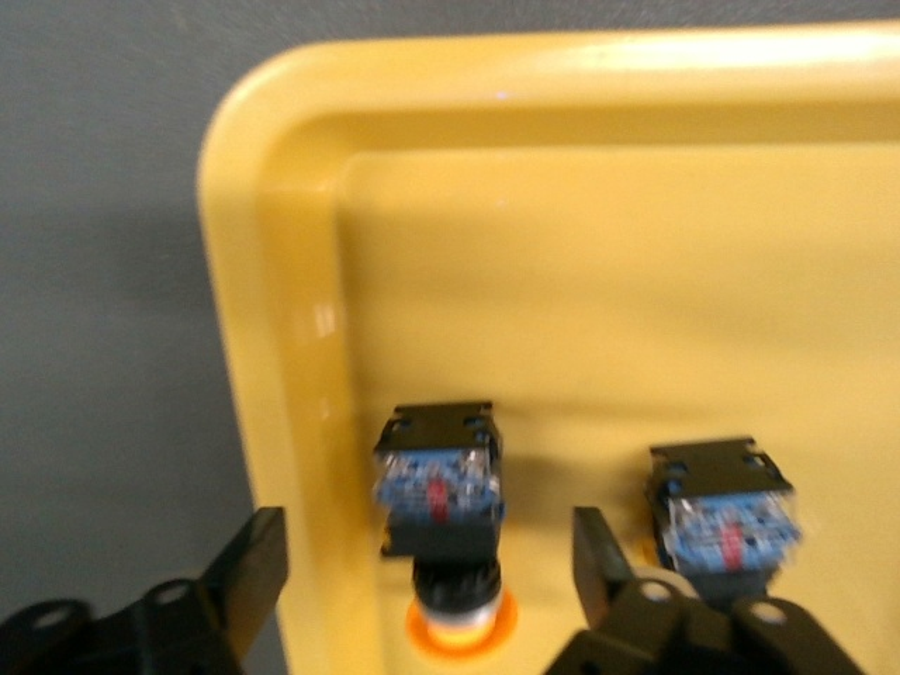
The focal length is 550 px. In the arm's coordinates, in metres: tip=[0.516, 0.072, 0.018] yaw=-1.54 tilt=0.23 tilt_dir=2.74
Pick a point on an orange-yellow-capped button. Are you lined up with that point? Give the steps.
Orange-yellow-capped button: at (440, 491)
Where the gripper would land: (418, 537)
Gap right in the picture ≈ 0.008 m
Gap up in the picture ≈ 0.020 m
Picture right, in the arm's axes = (cos(yaw), sin(yaw)) = (cos(-1.54), sin(-1.54)) = (0.031, -1.000)
Picture up, in the arm's axes = (-sin(yaw), cos(yaw)) = (1.000, 0.031)
Move = gap right × picture right + gap up × picture up = 0.008 × (0.031, -1.000) + 0.020 × (1.000, 0.031) = (0.020, -0.007) m
Goal = tip + move = (0.516, 0.072) + (0.020, -0.007) = (0.536, 0.065) m
Distance to move = √(0.020² + (-0.007)²) = 0.021 m
Lined up (within 0.02 m)? 0.021 ≥ 0.02, so no
